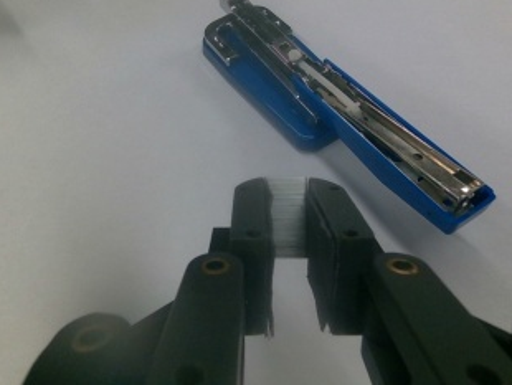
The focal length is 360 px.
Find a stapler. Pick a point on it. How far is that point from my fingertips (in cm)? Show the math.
Where the fingertips would meet: at (282, 207), depth ≈ 11.2 cm
Stapler: at (319, 104), depth ≈ 19.0 cm
Ahead = object depth − fingertip depth = 19.0 − 11.2 = 7.8 cm
Right of the fingertips ≈ 2.6 cm
Down from the fingertips ≈ -5.0 cm
Distance = √(ahead² + right² + down²) = √(7.8² + 2.6² + (-5.0)²) = 9.6 cm
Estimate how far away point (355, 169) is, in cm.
19.8
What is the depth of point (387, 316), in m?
0.061
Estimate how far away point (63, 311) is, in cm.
17.6
